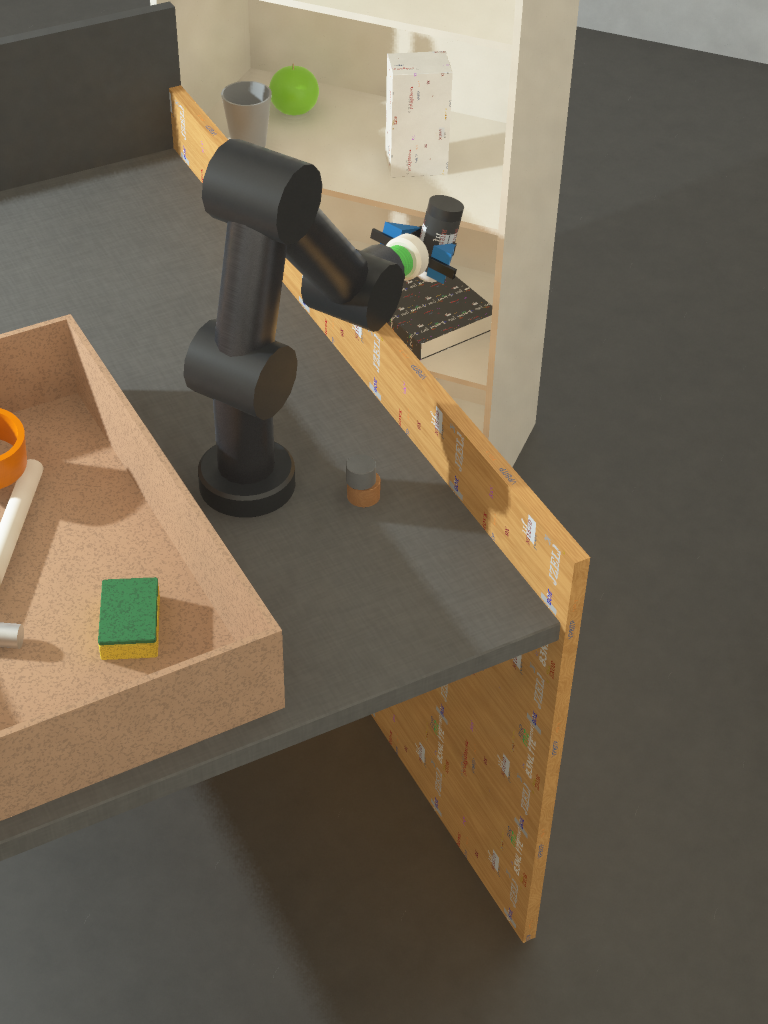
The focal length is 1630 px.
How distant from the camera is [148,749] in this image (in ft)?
5.436

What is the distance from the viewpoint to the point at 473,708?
7.024 feet

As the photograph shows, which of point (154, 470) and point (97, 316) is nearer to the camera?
point (154, 470)

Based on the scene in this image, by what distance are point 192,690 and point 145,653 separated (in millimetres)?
146

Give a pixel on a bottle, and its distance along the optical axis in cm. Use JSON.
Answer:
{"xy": [440, 224], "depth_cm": 214.9}

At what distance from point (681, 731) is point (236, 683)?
3.521 feet

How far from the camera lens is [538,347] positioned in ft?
9.510

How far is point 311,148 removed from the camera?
8.537 ft

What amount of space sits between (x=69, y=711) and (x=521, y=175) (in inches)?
48.39

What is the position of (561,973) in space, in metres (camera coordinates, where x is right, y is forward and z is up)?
(0.241, 2.217, -0.627)

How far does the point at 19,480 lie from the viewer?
6.356 feet

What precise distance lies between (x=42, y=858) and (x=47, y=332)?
2.596 ft

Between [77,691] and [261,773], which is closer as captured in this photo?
[77,691]

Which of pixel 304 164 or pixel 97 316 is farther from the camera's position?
pixel 97 316

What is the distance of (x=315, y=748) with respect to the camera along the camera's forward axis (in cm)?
249.1

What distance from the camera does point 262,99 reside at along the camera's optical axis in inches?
101.67

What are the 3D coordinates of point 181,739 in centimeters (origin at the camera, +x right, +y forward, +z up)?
(-20.8, 167.3, -23.3)

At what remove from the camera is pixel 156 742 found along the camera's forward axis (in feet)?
5.434
